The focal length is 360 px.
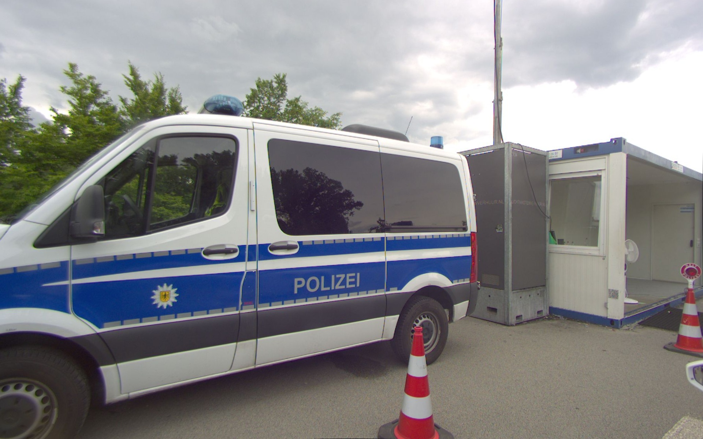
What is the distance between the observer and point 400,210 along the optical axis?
363cm

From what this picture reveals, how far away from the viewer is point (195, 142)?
3426mm

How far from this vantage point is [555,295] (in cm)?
616

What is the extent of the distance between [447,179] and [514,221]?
2167 millimetres

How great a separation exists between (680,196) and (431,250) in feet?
31.2

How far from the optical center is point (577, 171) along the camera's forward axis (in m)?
5.92

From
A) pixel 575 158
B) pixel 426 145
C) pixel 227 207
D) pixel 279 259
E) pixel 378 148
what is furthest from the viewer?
pixel 575 158

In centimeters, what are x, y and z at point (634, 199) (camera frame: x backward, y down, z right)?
(-1014, -62, 788)

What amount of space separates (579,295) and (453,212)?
133 inches

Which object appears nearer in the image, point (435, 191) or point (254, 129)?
point (254, 129)

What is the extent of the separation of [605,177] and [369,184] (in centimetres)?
432

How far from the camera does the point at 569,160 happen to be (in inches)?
237

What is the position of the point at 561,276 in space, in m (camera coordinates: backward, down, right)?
(-6.10, 0.88, 3.52)

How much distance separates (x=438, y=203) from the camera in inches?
157

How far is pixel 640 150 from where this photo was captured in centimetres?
606

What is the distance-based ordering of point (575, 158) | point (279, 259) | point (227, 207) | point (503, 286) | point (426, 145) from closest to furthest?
point (227, 207), point (279, 259), point (426, 145), point (503, 286), point (575, 158)

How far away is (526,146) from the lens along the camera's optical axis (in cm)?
585

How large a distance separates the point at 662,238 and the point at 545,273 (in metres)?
6.03

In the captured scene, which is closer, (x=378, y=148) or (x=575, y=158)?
(x=378, y=148)

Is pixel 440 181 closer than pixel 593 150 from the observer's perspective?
Yes

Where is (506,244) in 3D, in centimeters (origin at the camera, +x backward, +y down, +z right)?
(-549, 33, 232)

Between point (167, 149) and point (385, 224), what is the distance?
2.51m

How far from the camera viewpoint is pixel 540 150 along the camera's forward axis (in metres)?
6.20
